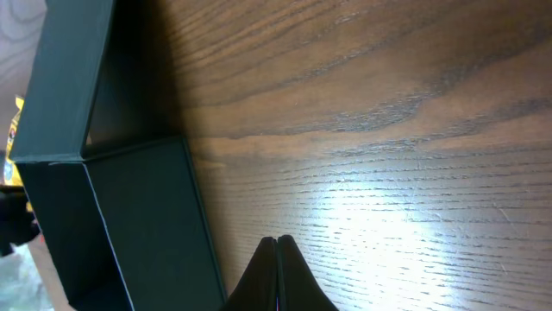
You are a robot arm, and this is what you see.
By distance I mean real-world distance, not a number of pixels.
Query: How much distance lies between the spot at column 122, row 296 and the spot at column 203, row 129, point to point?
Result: 23.7 cm.
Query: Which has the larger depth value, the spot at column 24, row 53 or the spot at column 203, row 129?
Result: The spot at column 24, row 53.
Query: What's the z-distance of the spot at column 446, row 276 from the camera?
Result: 14.5 cm.
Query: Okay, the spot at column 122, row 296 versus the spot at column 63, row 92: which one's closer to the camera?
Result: The spot at column 63, row 92.
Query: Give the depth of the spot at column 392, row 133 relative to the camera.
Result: 14.2 cm.
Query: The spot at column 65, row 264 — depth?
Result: 32.2 cm.
